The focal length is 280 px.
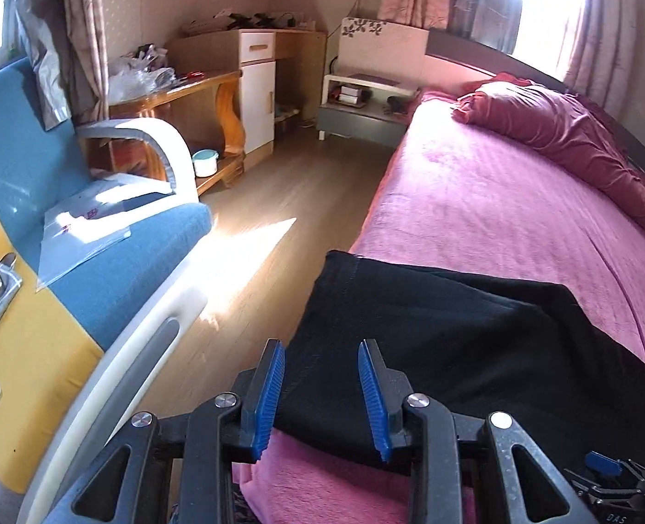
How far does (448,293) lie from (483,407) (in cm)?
11.5

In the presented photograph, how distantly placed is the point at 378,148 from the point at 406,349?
64.70 inches

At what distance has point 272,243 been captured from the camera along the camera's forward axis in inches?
39.51

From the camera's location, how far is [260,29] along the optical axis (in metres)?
0.956

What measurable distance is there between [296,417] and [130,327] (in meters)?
0.431

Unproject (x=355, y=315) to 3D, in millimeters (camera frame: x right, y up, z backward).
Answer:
(29, -47, -247)

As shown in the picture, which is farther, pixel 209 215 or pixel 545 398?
pixel 209 215

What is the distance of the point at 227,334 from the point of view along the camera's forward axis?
735mm

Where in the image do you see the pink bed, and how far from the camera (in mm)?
[488, 207], 439 mm

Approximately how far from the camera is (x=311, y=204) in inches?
47.23

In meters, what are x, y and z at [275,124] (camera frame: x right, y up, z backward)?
(-0.283, 0.828, -1.547)

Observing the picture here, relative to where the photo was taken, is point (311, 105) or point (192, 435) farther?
point (311, 105)

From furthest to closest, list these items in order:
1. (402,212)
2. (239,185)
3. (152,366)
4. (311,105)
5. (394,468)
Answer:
1. (311,105)
2. (239,185)
3. (152,366)
4. (402,212)
5. (394,468)

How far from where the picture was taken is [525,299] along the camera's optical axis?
0.270 m

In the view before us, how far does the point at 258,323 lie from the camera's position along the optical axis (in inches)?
30.38

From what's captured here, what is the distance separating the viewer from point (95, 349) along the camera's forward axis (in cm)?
35.1

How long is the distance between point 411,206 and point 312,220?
72.1 cm

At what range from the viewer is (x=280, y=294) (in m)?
0.851
